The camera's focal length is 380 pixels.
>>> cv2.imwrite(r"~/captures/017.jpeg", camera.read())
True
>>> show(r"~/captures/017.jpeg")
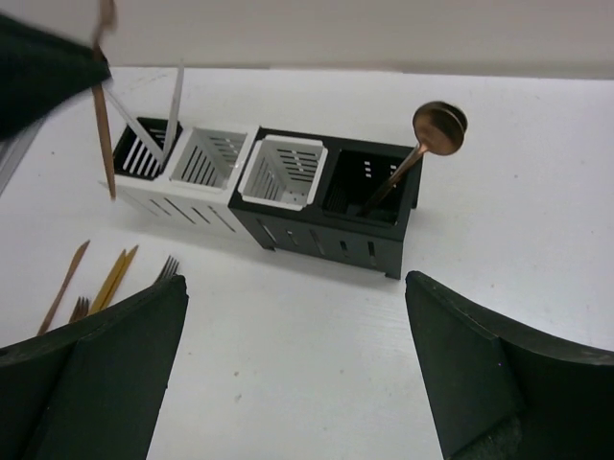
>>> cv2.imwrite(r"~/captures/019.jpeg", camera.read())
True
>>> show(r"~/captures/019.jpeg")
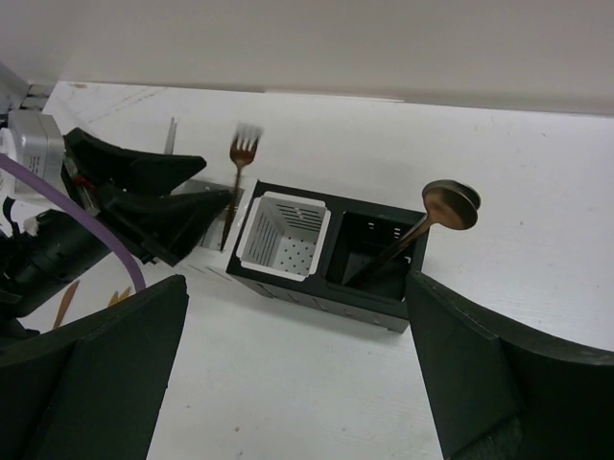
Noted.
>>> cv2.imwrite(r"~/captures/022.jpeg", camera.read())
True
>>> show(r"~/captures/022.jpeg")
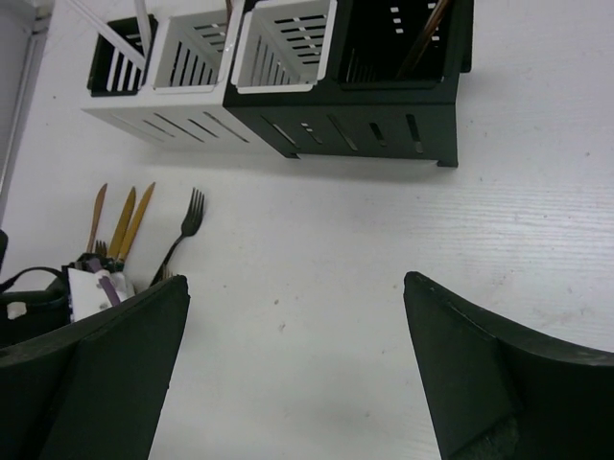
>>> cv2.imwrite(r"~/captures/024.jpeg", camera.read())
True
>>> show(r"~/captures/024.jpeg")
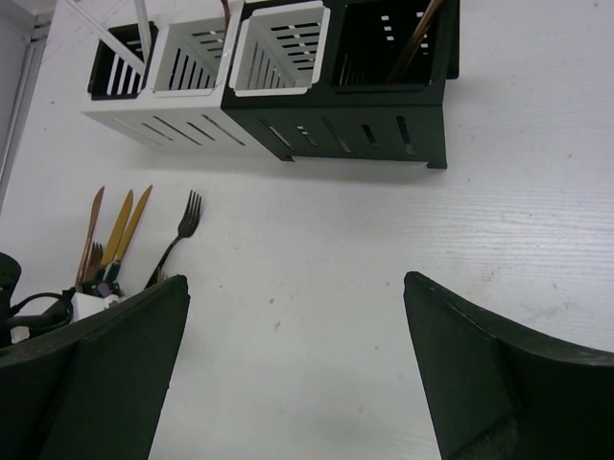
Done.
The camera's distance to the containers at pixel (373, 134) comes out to 33.0 cm.
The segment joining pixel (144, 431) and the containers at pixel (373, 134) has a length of 28.4 cm.
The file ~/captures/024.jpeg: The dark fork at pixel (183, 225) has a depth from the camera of 48.4 cm.
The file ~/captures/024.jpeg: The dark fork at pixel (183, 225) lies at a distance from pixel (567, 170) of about 42.4 cm.
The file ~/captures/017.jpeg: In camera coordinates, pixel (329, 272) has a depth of 49.1 cm.
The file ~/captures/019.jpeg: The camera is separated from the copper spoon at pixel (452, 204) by 31.4 cm.
